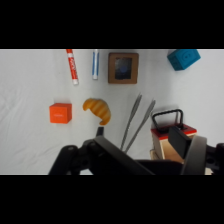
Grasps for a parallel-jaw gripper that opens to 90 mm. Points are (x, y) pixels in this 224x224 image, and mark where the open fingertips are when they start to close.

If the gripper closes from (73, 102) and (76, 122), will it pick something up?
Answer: No

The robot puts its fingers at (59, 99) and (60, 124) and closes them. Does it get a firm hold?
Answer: Yes

